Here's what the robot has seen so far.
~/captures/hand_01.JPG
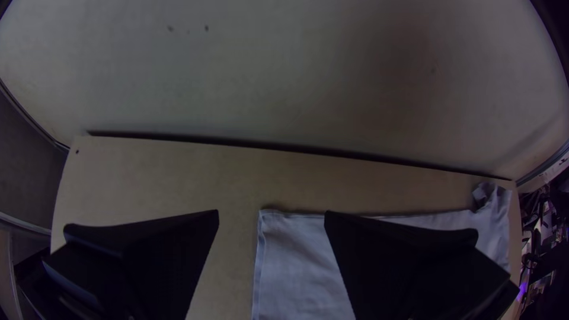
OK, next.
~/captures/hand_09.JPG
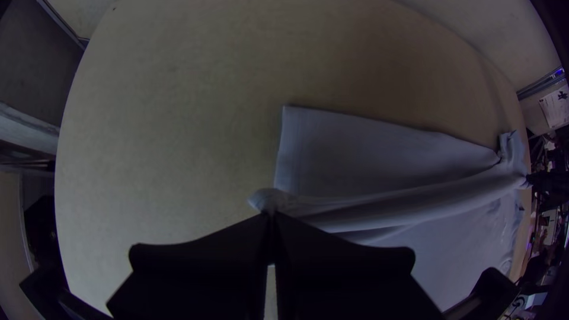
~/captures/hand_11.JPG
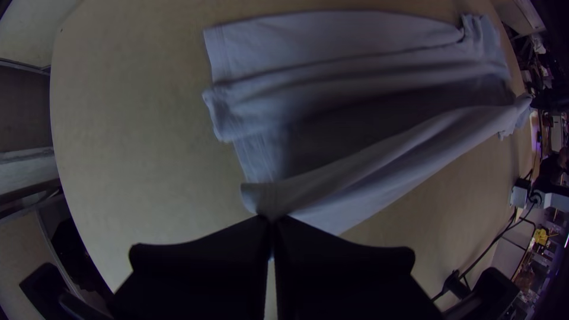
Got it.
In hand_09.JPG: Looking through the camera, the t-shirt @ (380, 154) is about 17.7 cm away.
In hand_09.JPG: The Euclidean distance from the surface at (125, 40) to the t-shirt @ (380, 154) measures 34.3 cm.
